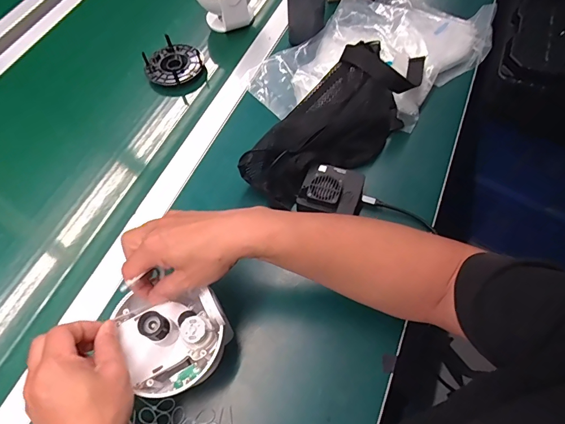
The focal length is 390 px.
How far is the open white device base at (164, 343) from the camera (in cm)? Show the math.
Opposite edges: (119, 334), (233, 334)
True size ≈ 11.4 cm
Size in the image = 233 − 119 = 114 px
Depth = focal length × true size / size in the image = 390 × 11.4 / 114 = 39.0 cm
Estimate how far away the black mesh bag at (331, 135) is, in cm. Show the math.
Opposite edges: (416, 57), (274, 208)
True size ≈ 29.3 cm
Size in the image = √((416 − 274)² + (208 − 57)²) = 207 px
Depth = focal length × true size / size in the image = 390 × 29.3 / 207 = 55.2 cm
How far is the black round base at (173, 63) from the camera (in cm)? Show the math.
Opposite edges: (143, 60), (202, 60)
True size ≈ 10.3 cm
Size in the image = 202 − 143 = 59 px
Depth = focal length × true size / size in the image = 390 × 10.3 / 59 = 68.1 cm
